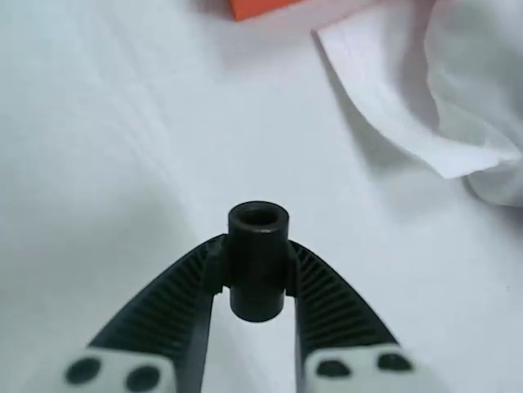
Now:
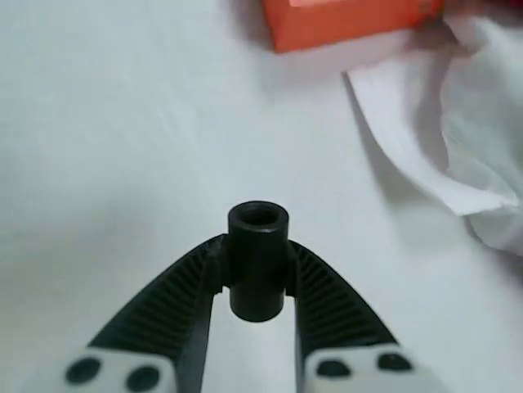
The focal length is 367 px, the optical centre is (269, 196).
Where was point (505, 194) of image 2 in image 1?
[504, 149]
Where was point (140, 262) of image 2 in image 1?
[116, 269]
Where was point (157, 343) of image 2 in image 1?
on the gripper
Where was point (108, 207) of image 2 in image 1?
[73, 215]
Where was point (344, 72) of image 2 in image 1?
[312, 31]
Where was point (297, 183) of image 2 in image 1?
[273, 164]
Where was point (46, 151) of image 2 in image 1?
out of view
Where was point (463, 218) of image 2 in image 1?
[457, 178]
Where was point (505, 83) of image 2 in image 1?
[494, 23]
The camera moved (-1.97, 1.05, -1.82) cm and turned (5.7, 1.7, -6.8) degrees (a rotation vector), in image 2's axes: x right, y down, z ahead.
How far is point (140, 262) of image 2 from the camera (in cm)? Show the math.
Same point in image 1: (116, 269)
Lens distortion: small
Corrected for the turn = (116, 269) rotated by (-5.7, -1.7, 6.8) degrees = (89, 289)
Parallax in x = 89 − 140 = -51 px
Pixels from centre = 89 − 269 = -180 px
Depth = (focal length × move right − pixels from centre × move ahead) ÷ parallax = (367 × (-1.97) − (-180) × (-1.82)) ÷ (-51) = (-722.99 − 327.6) ÷ (-51) = -1050.59 ÷ (-51) = 20.6 cm
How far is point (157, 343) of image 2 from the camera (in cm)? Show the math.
Same point in image 1: it moves with the camera, so can't triangulate
Estimated depth ≈ 8.4 cm
